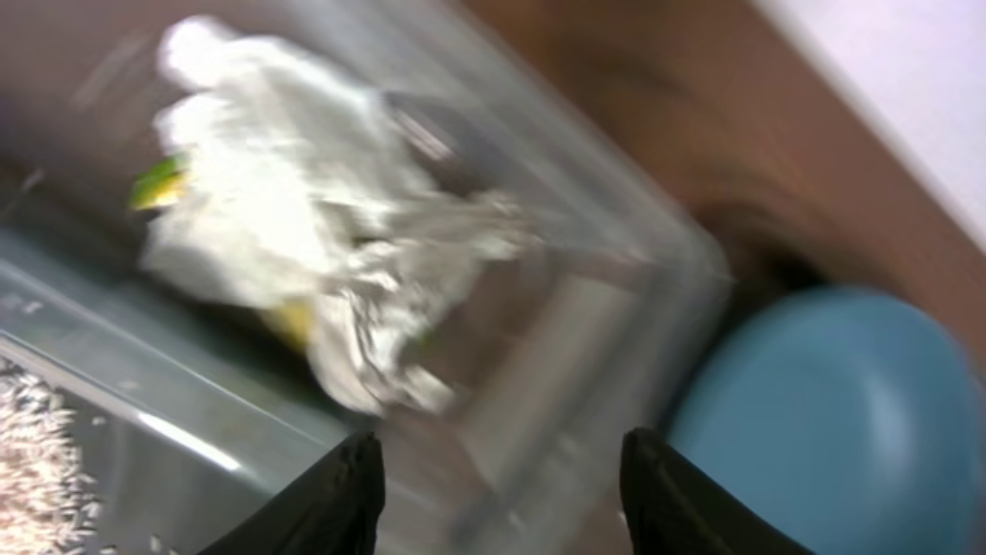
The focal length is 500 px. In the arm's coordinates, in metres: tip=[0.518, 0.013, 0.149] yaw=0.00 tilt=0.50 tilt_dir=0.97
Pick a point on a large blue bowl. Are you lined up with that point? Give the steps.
Large blue bowl: pixel (829, 417)
Where the gripper would land: (412, 347)
Offset right in the picture ≈ 0.258 m
Offset up in the picture ≈ -0.059 m
Picture right, in the arm's axes = (cos(yaw), sin(yaw)) = (cos(0.00), sin(0.00)) = (1.000, 0.000)
Picture up, in the arm's axes = (-sin(yaw), cos(yaw)) = (0.000, 1.000)
Move = offset right · picture right + offset up · picture up = 0.258 · (1.000, 0.000) + (-0.059) · (0.000, 1.000) = (0.258, -0.059) m
Target = tip + move = (0.518, 0.013) + (0.258, -0.059) = (0.776, -0.046) m
Length of the move = √(0.258² + (-0.059)²) = 0.265 m
Lined up (within 0.02 m)? 0.265 ≥ 0.02, so no
